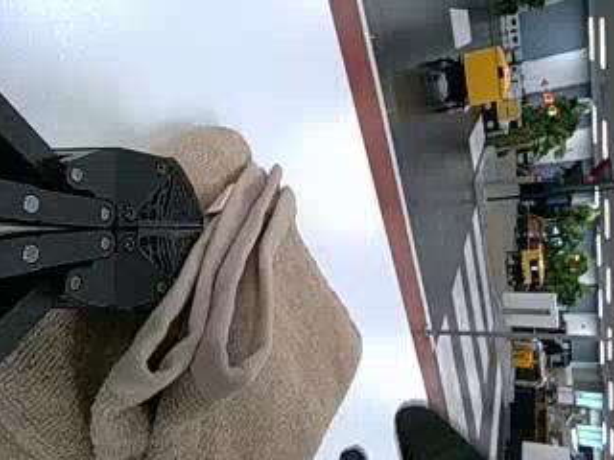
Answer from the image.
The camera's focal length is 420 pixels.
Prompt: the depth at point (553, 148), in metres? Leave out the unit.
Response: 8.14

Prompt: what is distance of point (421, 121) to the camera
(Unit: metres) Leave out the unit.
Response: 3.99

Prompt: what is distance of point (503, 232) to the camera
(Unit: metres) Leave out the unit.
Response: 8.43

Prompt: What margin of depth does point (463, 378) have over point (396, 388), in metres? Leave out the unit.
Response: 4.06

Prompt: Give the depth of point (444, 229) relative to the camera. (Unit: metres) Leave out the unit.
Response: 4.41

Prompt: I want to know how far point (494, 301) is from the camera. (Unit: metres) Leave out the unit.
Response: 6.84

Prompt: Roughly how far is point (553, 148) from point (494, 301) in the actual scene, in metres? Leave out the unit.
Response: 3.72

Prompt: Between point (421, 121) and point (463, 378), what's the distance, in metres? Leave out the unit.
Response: 2.90

